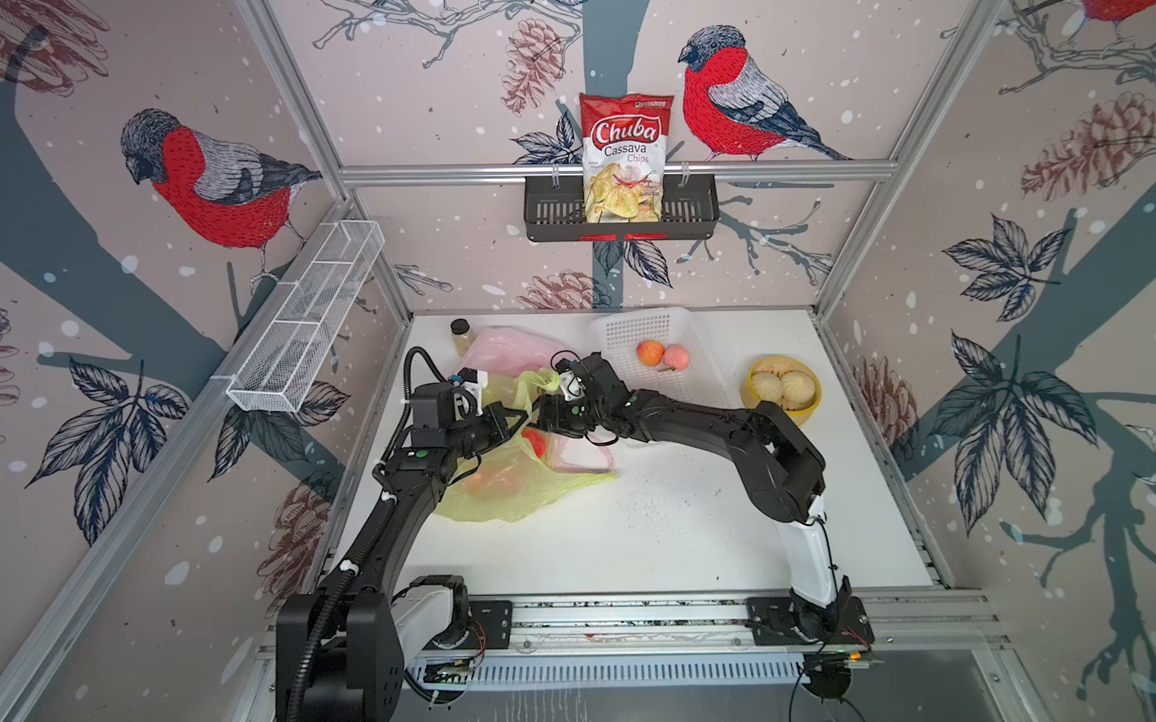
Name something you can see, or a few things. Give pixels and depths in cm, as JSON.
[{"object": "white perforated plastic basket", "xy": [617, 333], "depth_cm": 110.3}, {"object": "pale spice jar black lid", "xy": [460, 327], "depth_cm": 106.8}]
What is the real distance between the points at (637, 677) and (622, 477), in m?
0.335
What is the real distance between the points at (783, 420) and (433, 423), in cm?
48.5
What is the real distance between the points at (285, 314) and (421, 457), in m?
0.384
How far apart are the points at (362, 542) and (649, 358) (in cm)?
72.9
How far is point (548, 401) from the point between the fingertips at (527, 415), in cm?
5.1
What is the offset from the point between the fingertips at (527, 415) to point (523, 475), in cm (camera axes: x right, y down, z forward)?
-0.3, 10.6, -2.2
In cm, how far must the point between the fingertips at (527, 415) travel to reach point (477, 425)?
12.2
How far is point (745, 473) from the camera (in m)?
0.540
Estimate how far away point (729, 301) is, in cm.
127.0
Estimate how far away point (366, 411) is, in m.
1.088
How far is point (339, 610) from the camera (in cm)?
42.2
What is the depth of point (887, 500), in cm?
90.0
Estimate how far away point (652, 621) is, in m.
0.759
